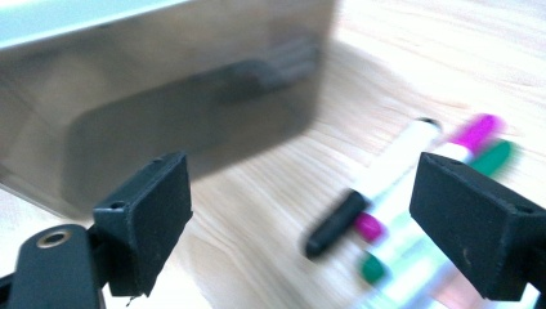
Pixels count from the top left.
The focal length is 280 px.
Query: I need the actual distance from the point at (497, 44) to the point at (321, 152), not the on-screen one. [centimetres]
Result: Roughly 23.0 centimetres.
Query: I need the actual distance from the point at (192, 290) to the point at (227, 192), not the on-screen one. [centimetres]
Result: Roughly 6.2 centimetres.
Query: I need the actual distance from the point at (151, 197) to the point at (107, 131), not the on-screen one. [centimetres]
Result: Roughly 9.4 centimetres.
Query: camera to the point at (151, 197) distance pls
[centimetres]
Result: Roughly 6.8 centimetres.
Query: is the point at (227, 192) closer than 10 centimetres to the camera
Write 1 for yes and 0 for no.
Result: 0
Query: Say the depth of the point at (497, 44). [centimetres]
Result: Roughly 27.7 centimetres.
